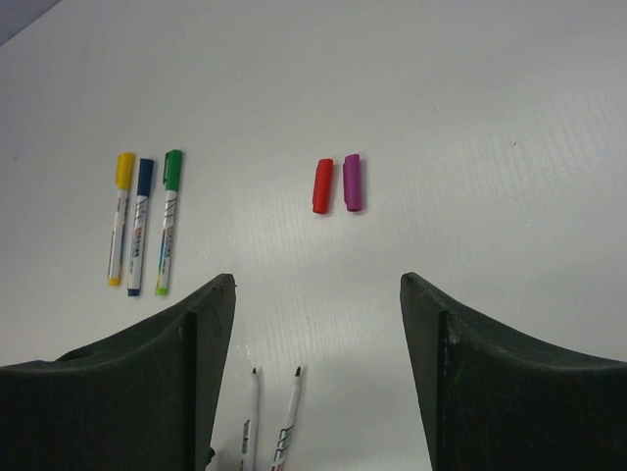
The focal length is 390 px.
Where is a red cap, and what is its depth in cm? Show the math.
Position in the image: (325, 166)
Edge pixels: (319, 213), (326, 159)
Span in the image = √((326 - 319)² + (213 - 159)²) = 54 px
Actual span ≈ 4.2 cm
Distance = focal length · actual span / span in the image = 390 · 4.2 / 54 = 30.3 cm
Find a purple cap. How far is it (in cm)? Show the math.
Position in the image: (351, 167)
Edge pixels: (351, 154), (353, 211)
Span in the image = √((353 - 351)² + (211 - 154)²) = 57 px
Actual span ≈ 4.3 cm
Distance = focal length · actual span / span in the image = 390 · 4.3 / 57 = 29.4 cm
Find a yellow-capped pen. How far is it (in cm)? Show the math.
Position in the image: (124, 159)
Edge pixels: (111, 284), (126, 153)
Span in the image = √((126 - 111)² + (284 - 153)²) = 132 px
Actual span ≈ 13.8 cm
Distance = focal length · actual span / span in the image = 390 · 13.8 / 132 = 40.8 cm
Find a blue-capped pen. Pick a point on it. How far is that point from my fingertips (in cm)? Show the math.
Where the fingertips would meet: at (317, 281), depth ≈ 15.0 cm
Blue-capped pen: at (144, 181), depth ≈ 38.6 cm
Ahead = object depth - fingertip depth = 38.6 - 15.0 = 23.6 cm
Right of the fingertips ≈ -17.6 cm
Down from the fingertips ≈ -7.6 cm
Distance = √(ahead² + right² + down²) = √(23.6² + (-17.6)² + (-7.6)²) = 30.4 cm
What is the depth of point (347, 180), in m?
0.29
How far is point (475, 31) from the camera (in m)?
0.27
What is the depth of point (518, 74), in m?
0.25
